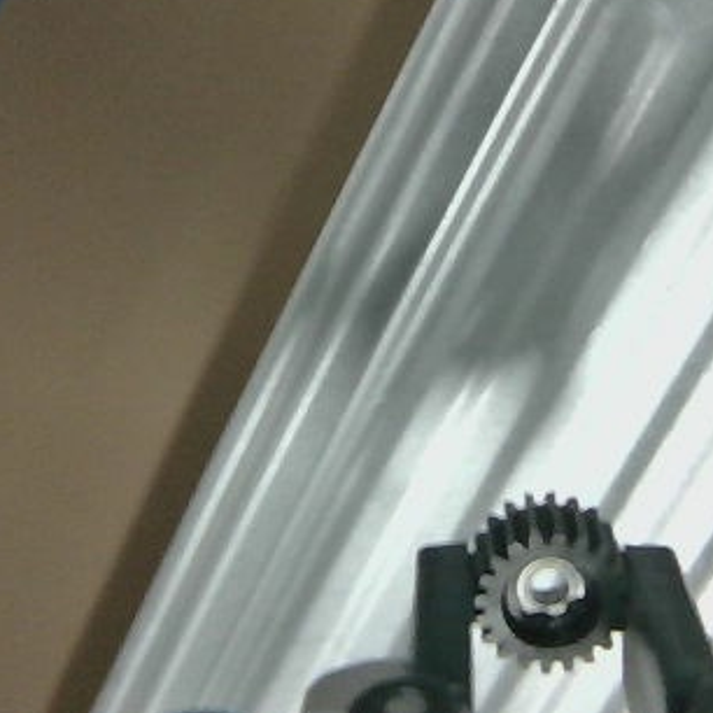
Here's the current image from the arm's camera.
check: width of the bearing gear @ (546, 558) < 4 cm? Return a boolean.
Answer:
true
